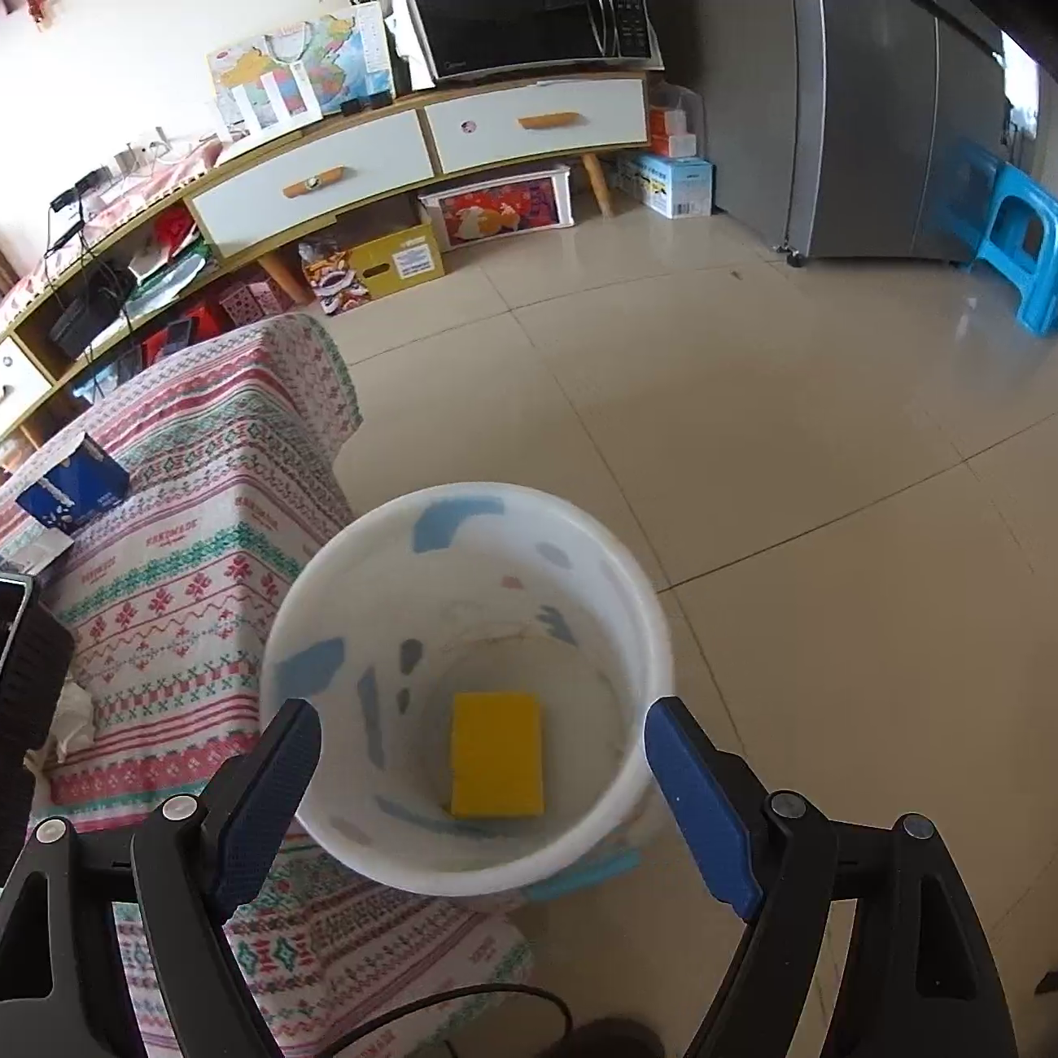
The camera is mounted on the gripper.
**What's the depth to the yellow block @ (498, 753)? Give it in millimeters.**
332 millimeters

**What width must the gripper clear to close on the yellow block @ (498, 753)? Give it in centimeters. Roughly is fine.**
6 centimeters

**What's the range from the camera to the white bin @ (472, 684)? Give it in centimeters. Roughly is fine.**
39 centimeters

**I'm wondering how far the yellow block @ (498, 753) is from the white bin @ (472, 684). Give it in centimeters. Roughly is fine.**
7 centimeters

